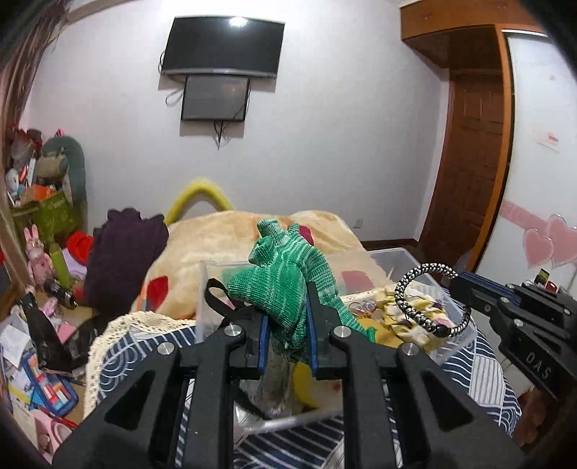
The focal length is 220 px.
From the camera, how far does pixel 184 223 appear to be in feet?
2.430

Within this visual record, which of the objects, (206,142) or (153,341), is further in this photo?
(206,142)

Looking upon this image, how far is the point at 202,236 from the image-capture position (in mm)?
628

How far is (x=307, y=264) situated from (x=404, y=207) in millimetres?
2199

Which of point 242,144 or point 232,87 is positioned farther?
point 242,144

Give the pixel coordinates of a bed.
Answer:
[480,364]

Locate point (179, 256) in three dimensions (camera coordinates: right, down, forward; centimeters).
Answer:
(-29.2, 6.2, 54.1)

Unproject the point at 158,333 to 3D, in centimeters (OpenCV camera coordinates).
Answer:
(-14.3, 11.0, 19.5)

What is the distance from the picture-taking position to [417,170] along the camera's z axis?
6.012ft

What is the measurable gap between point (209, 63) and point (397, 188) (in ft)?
5.964

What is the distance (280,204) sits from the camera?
62.66 inches

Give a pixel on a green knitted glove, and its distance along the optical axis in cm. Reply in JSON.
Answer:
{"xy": [285, 274], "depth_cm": 10.3}

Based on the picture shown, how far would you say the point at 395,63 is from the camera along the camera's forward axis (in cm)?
130.1

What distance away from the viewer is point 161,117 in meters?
1.075

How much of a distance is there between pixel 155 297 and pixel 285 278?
19.32 inches

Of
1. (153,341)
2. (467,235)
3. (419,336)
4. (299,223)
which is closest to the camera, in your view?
(419,336)

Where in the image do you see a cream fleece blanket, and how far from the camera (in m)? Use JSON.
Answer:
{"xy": [220, 235], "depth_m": 0.644}

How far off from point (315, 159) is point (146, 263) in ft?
4.235

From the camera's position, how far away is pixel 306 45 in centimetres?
110.8

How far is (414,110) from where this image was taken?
154.3 cm
